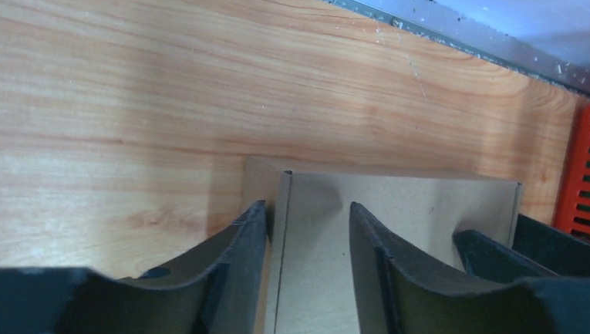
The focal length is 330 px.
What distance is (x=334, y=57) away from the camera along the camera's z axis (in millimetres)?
201

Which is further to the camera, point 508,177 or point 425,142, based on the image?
point 508,177

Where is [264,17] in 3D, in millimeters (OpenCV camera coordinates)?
(-16, -80, 180)

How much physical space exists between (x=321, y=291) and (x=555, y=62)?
0.315 meters

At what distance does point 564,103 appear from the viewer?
0.321 metres

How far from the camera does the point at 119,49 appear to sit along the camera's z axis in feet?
0.504

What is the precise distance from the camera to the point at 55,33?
5.63 inches

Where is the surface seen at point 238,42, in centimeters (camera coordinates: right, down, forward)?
(-2.9, -6.5, 17.6)

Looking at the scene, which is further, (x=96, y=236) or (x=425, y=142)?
(x=425, y=142)

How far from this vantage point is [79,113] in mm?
151

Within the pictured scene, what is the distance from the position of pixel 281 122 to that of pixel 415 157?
111mm

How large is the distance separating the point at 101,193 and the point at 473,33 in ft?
0.890

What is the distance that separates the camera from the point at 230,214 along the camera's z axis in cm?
18.8

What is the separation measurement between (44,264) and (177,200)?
62mm

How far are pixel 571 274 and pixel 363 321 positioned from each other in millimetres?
190

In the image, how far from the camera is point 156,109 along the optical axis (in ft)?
0.538

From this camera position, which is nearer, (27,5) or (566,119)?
(27,5)

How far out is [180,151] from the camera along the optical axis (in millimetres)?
171

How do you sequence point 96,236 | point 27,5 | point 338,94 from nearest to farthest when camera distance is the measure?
point 27,5 < point 96,236 < point 338,94

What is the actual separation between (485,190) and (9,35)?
24.8 cm

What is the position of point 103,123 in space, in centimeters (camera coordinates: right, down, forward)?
(-8.7, -2.0, 15.5)

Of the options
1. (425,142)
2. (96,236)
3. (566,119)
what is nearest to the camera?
(96,236)

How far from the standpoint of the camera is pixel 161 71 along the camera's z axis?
0.162 metres
